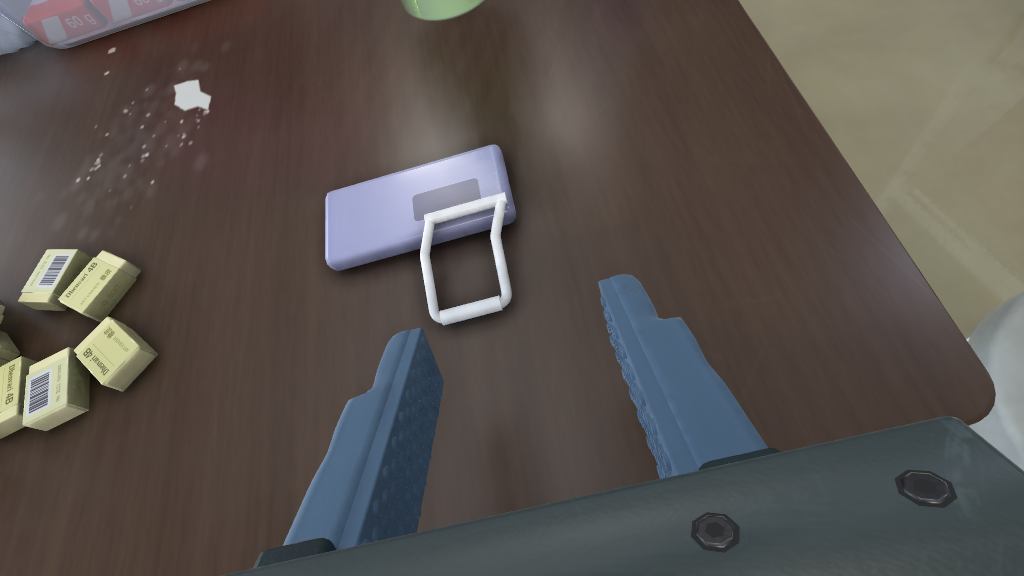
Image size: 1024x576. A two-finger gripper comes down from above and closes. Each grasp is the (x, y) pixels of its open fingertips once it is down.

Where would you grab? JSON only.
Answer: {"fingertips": [[460, 130], [466, 278]]}

